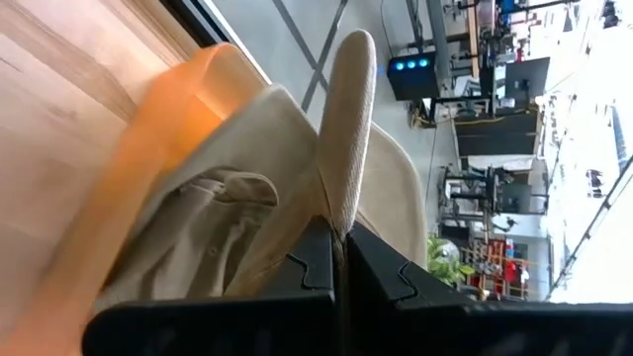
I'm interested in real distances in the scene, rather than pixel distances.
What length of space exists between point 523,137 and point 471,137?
26.80 inches

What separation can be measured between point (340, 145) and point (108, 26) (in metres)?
0.21

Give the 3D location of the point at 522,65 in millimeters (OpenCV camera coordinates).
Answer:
(2151, -1217, 3351)

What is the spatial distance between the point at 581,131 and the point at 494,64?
6.415 ft

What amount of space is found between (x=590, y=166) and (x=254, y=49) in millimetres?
4684

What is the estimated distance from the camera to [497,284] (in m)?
4.67

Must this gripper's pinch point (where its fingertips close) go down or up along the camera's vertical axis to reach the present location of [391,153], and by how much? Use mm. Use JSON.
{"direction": "up", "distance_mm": 33}

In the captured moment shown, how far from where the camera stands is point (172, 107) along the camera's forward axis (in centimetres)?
20.9

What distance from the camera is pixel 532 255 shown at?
4.65 meters

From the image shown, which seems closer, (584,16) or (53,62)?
(53,62)

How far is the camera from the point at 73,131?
0.20 m

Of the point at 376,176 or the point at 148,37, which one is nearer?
the point at 376,176

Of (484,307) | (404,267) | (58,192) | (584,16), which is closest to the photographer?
(484,307)

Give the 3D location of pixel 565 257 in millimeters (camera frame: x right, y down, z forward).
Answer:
(3448, 1073, 4439)

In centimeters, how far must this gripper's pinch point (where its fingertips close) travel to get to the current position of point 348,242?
2.0

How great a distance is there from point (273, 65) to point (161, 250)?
1.64 meters

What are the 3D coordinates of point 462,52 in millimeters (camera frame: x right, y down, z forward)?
(1519, -1357, 3372)

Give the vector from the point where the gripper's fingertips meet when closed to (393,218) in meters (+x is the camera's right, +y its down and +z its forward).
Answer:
(0.027, 0.000, 0.052)

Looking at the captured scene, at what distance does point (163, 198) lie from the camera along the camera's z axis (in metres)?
0.23

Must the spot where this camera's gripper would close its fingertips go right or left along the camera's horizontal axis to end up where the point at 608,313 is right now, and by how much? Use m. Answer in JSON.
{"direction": "right", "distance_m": 0.024}

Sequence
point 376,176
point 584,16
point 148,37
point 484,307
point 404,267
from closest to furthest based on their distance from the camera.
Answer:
point 484,307 < point 404,267 < point 376,176 < point 148,37 < point 584,16

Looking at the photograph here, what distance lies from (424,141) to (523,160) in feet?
4.94

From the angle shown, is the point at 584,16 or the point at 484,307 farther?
the point at 584,16

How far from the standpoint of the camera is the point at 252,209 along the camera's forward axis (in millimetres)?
299

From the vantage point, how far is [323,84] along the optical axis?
2202 millimetres

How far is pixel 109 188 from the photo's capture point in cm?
21.7

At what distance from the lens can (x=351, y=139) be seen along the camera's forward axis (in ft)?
0.36
